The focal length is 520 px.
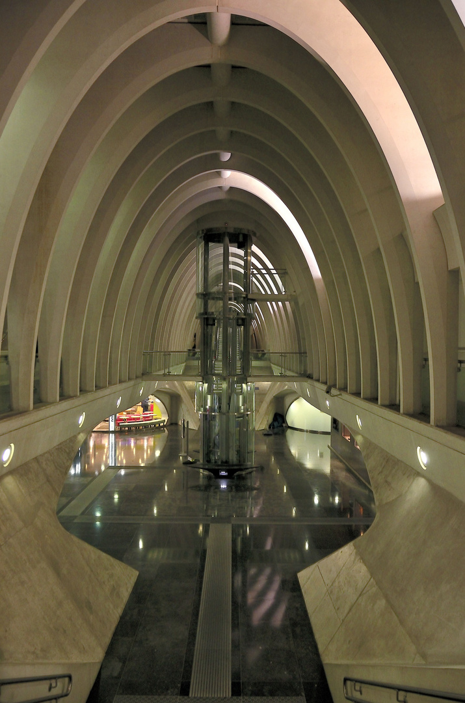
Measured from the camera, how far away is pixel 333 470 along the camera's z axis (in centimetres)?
2145

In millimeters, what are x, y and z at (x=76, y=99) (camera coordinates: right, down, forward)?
(-2260, -3649, 7461)

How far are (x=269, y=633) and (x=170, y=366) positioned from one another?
15.0 metres

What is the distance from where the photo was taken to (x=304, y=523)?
14.7 metres

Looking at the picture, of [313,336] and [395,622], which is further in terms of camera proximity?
[313,336]

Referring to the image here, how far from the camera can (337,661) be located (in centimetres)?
761

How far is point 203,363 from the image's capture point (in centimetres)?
2170

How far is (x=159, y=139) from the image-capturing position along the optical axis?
13586mm

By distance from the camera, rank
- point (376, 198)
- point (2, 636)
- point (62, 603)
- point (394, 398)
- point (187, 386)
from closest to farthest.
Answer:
point (2, 636)
point (62, 603)
point (376, 198)
point (394, 398)
point (187, 386)

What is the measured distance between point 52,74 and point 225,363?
1460 cm

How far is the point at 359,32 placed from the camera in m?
8.29

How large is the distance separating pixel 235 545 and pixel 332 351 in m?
6.99

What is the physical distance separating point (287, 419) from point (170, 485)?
57.5ft

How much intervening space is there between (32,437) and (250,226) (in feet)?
58.2

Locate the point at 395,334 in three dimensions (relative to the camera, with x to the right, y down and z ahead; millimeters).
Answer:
(3651, -385, 11523)

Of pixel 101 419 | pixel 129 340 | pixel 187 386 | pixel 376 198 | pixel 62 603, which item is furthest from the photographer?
pixel 187 386

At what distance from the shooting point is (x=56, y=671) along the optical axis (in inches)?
262

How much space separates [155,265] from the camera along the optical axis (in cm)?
2122

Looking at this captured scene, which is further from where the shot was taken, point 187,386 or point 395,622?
point 187,386

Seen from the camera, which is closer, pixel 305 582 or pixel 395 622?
pixel 395 622

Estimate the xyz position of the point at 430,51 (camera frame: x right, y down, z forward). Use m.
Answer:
(2.22, -3.36, 5.79)

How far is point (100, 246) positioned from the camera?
12352mm

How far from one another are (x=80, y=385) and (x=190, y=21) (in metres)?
9.05
